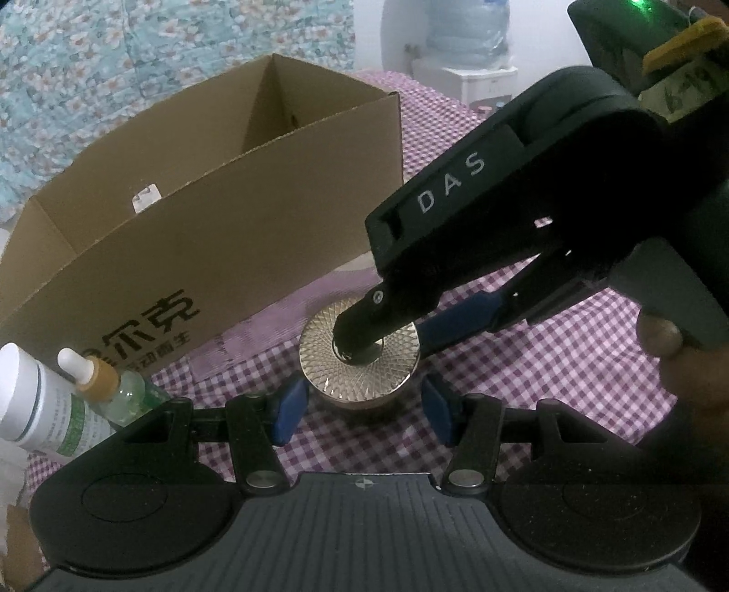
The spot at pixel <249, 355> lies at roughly 21 cm from the camera.
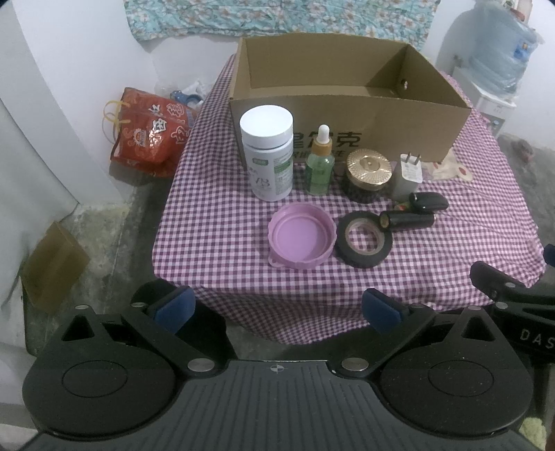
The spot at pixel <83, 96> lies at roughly 55 cm from the camera.
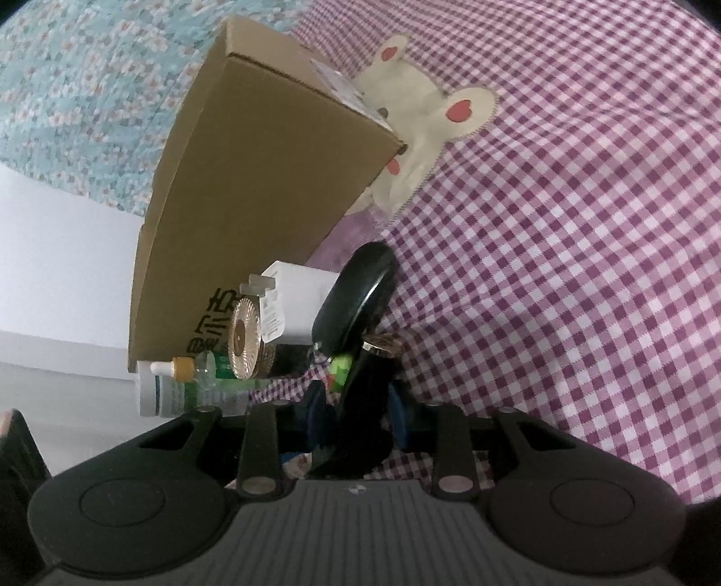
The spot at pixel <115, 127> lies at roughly 70 cm from the camera.
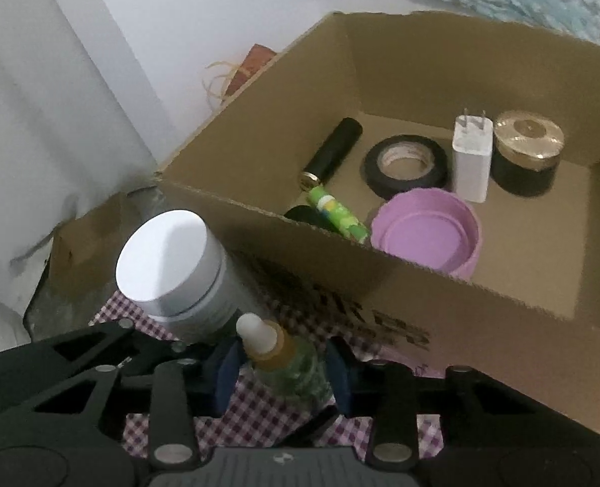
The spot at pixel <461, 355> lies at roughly 16 cm from the camera.
